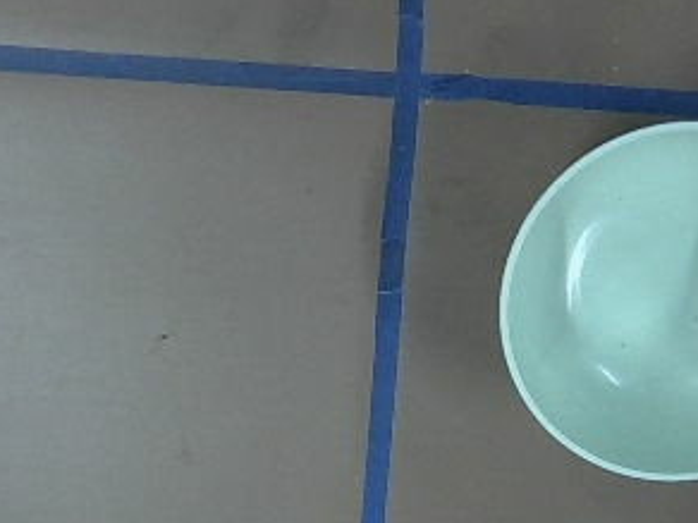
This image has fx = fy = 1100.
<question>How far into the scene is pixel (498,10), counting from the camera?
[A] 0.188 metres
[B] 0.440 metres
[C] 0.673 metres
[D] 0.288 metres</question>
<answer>B</answer>
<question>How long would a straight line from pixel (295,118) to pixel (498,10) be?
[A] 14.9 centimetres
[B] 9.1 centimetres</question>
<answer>B</answer>
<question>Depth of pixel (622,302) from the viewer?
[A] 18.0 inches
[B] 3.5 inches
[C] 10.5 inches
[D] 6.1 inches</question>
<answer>A</answer>
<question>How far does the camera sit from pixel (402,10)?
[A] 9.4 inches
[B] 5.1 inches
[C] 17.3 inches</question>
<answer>C</answer>
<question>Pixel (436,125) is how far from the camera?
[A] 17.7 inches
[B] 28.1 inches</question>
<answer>A</answer>
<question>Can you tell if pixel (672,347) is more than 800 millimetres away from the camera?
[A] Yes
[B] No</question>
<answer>B</answer>
